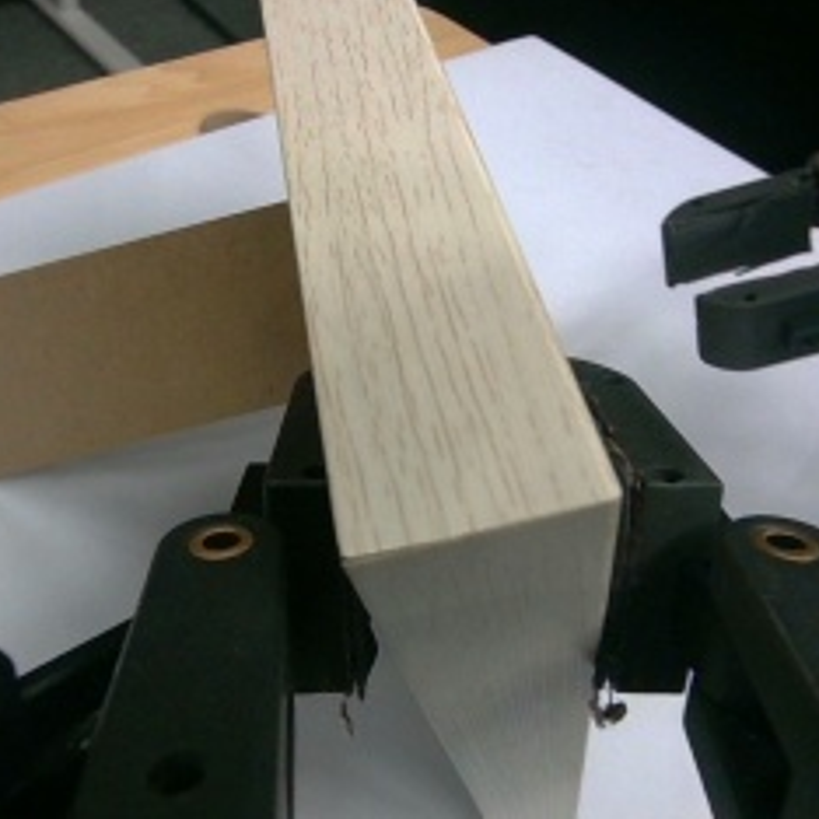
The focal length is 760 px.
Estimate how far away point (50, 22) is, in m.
1.653
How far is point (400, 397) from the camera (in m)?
0.068
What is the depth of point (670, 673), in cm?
8.4
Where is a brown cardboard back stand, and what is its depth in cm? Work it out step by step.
Position in the image: (85, 355)
Opposite edges: (71, 260), (120, 446)
Apparent span = sqrt((120 - 71)^2 + (446 - 260)^2) = 192 px
Real span: about 5.9 cm
Distance = focal length * real span / apparent span = 760 * 5.9 / 192 = 23.4 cm
